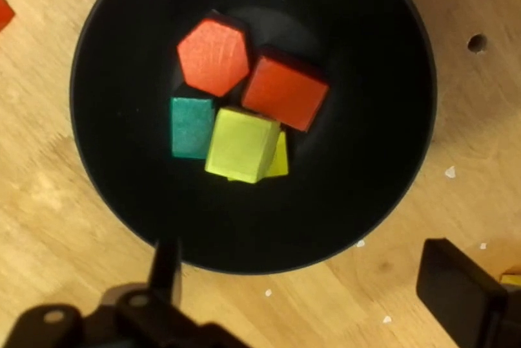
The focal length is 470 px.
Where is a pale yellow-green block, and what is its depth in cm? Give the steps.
Pixel: (240, 145)
Edge pixels: (235, 180), (252, 114)
Span in pixels = sqrt((252 - 235)**2 + (180 - 114)**2) = 68 px
Physical span ~ 3.7 cm
Distance = focal length * physical span / span in pixels = 470 * 3.7 / 68 = 25.6 cm
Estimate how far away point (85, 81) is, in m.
0.227
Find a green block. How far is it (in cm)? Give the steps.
Pixel: (192, 129)
Edge pixels: (188, 158), (193, 98)
Span in pixels = sqrt((193 - 188)**2 + (158 - 98)**2) = 60 px
Physical span ~ 3.3 cm
Distance = focal length * physical span / span in pixels = 470 * 3.3 / 60 = 25.9 cm
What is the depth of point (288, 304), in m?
0.359
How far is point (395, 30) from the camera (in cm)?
21.3
